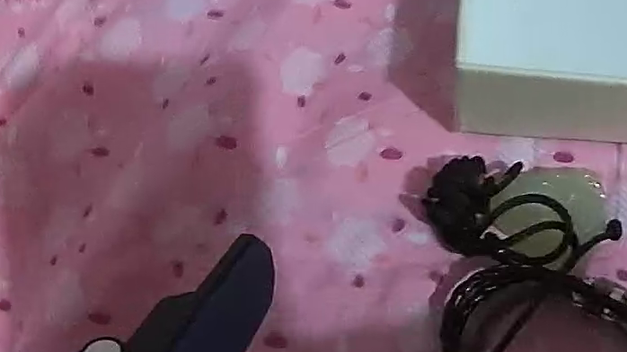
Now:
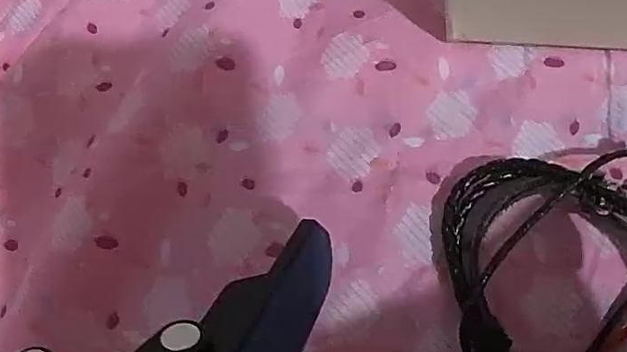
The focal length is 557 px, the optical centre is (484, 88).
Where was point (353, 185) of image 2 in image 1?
[354, 280]
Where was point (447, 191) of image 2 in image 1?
[449, 293]
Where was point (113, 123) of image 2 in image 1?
[109, 195]
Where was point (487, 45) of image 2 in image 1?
[495, 137]
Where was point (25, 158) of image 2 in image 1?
[19, 222]
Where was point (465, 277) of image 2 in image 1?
out of view
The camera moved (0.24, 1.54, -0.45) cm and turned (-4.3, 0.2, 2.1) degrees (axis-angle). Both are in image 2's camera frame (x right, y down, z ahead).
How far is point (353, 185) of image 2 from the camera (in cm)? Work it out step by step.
Same point in image 1: (354, 280)
Lens distortion: too large to triangulate
Estimated depth ≈ 14.7 cm
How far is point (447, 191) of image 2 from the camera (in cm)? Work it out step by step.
Same point in image 1: (449, 293)
Lens distortion: too large to triangulate
Estimated depth ≈ 14.9 cm
